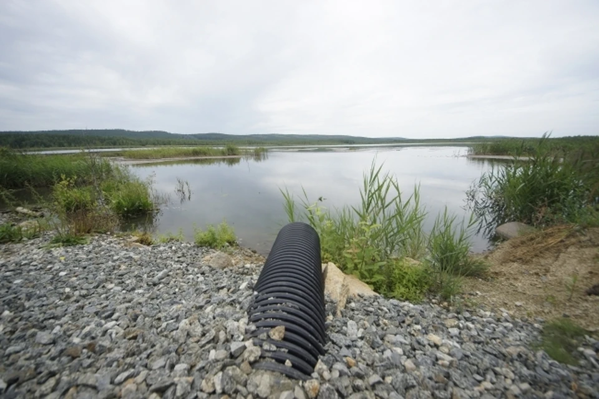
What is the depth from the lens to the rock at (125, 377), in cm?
144.2
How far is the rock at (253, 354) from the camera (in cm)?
151.6
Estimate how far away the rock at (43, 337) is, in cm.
175.8
